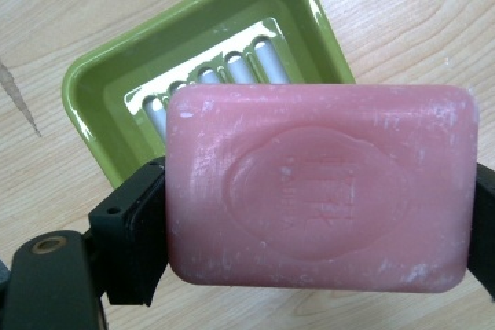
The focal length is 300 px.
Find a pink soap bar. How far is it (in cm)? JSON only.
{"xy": [322, 186], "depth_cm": 7.0}
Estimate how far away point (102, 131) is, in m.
0.15
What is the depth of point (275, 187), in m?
0.07
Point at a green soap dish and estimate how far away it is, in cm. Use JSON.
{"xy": [95, 90], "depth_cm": 14.8}
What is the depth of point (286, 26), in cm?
15.8
